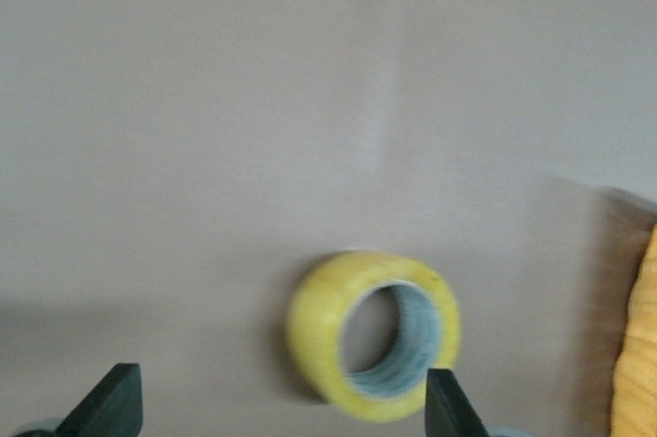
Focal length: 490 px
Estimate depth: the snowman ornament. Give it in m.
No snowman ornament in view, so I can't say.
Locate the tape and estimate the distance from the camera (m).
[324, 337], 0.296 m
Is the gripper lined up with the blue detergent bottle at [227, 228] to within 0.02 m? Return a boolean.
This photo doesn't show any blue detergent bottle.
